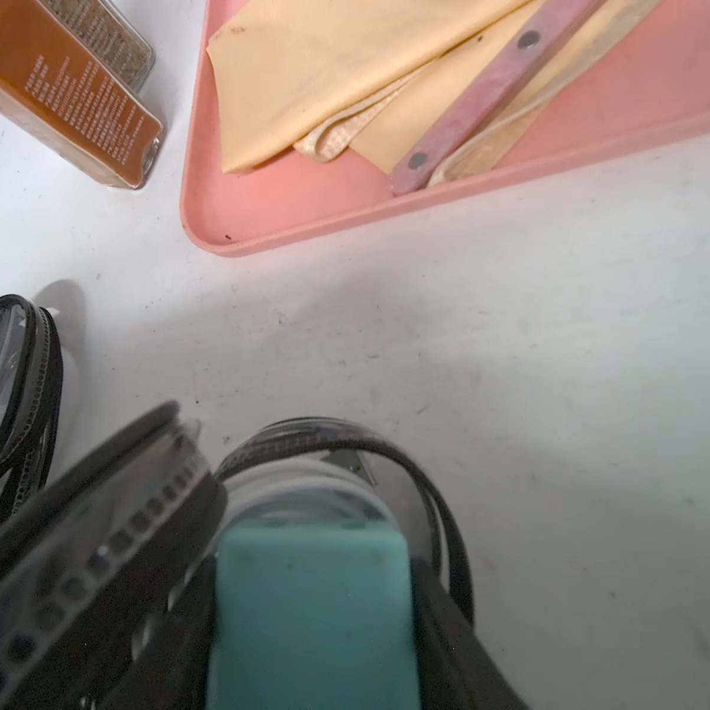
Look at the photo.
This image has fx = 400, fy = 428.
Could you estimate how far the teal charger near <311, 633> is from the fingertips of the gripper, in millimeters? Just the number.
21
